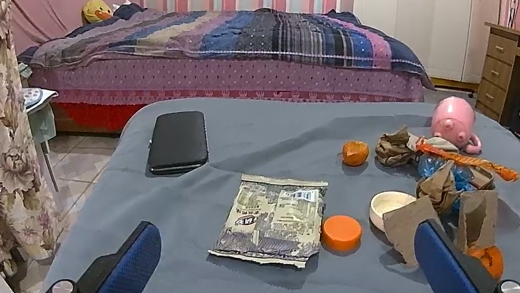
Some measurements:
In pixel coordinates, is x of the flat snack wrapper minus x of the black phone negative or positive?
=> Positive.
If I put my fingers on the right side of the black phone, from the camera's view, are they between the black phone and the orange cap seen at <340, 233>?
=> Yes.
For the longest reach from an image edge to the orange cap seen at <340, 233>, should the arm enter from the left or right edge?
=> Left.
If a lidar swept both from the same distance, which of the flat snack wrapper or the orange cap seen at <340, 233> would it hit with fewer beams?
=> The orange cap.
